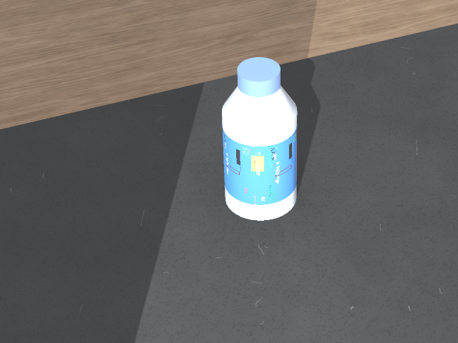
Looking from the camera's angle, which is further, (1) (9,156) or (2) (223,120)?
(1) (9,156)

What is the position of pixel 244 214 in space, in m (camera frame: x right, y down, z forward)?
(0.011, 0.032, 0.924)

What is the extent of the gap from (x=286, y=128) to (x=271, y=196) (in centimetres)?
5.8

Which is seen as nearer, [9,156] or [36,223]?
[36,223]

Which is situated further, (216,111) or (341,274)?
(216,111)

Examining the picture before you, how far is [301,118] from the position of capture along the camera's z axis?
101.8 cm

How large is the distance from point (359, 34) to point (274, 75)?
151.5 cm

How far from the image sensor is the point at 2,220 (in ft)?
3.056

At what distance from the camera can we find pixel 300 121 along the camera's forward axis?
1.016 metres

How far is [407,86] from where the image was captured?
3.444ft

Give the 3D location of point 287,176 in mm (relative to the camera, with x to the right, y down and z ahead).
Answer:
(42, 3, 907)

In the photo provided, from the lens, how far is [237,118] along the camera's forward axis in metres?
0.876

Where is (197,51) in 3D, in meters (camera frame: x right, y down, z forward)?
(-0.059, -0.223, 2.325)

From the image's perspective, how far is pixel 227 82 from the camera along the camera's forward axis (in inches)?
41.78

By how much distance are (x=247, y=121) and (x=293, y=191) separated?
0.258ft

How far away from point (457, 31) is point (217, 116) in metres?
0.242

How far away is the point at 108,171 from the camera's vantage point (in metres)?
0.972

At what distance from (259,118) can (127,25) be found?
1.564 metres

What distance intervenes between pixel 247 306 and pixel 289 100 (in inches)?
5.84

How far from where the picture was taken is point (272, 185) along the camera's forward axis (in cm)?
90.4

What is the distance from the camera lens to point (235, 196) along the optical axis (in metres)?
0.919
